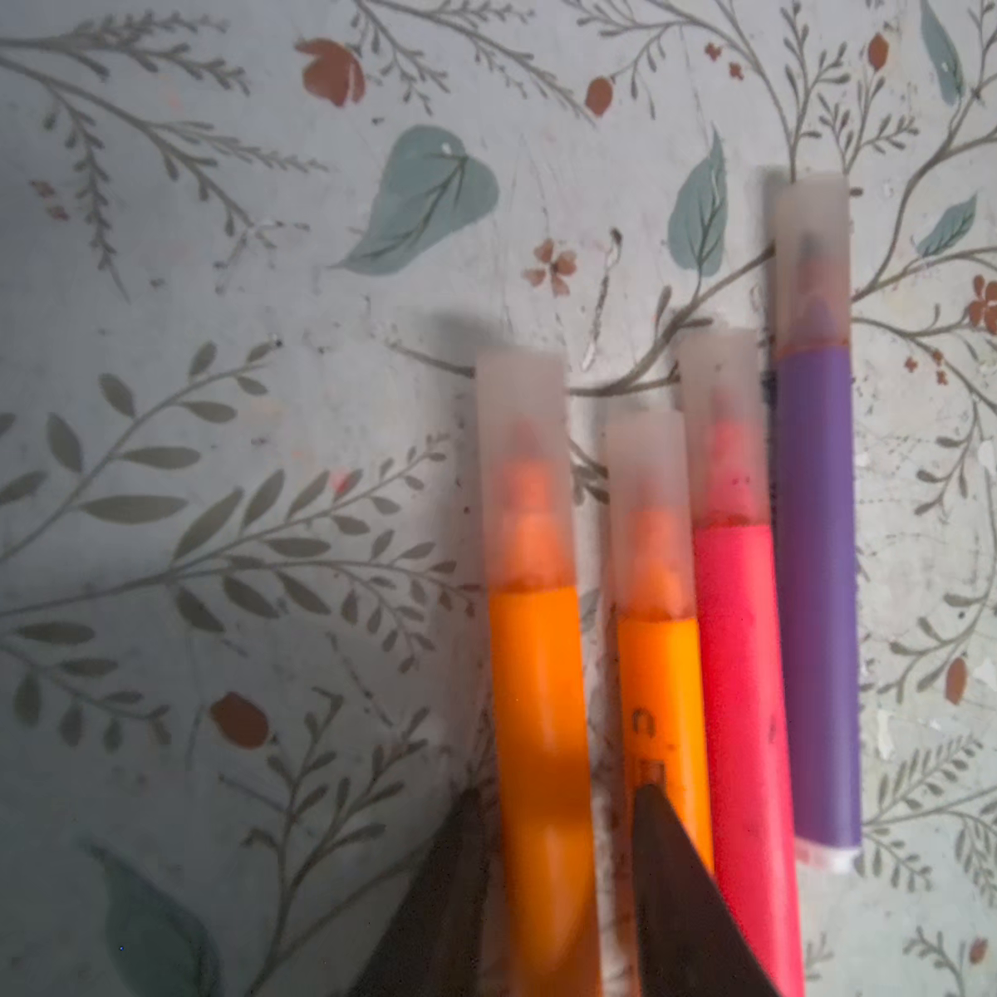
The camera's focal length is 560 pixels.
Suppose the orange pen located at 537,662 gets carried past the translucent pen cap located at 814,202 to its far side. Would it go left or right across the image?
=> Right.
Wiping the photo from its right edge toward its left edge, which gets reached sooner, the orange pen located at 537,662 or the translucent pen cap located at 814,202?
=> The translucent pen cap.
